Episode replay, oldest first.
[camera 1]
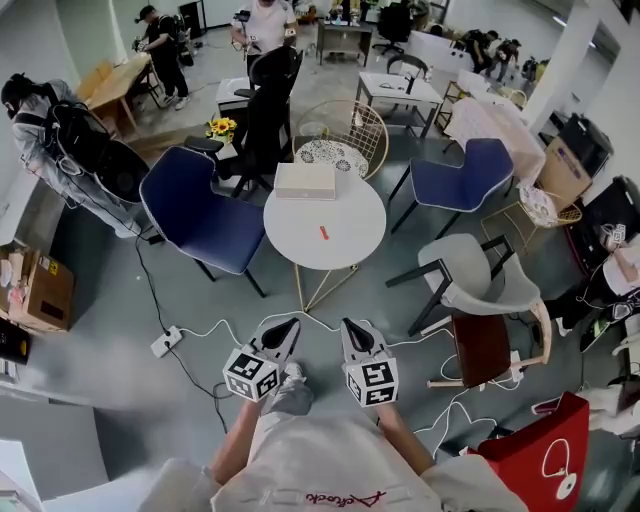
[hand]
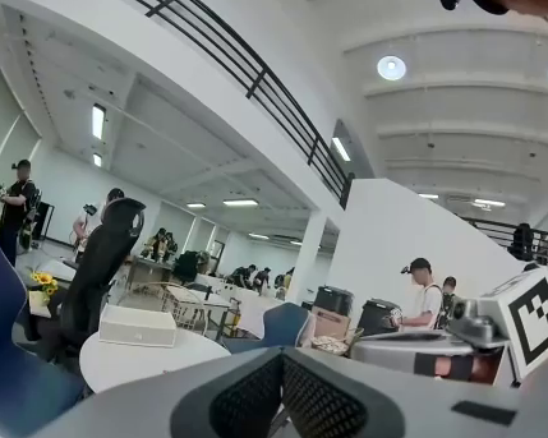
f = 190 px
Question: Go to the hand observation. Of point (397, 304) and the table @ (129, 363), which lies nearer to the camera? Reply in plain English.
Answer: It's the table @ (129, 363).

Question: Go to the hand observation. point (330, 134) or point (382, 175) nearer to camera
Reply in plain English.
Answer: Point (330, 134).

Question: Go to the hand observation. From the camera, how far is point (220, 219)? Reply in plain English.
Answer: Roughly 570 centimeters from the viewpoint.

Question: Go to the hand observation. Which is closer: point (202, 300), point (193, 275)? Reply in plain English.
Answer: Going with point (202, 300).

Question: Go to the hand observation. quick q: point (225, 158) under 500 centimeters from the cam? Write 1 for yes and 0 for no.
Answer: 1

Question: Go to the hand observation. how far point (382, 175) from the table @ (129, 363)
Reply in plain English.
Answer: Straight line: 763 centimeters.

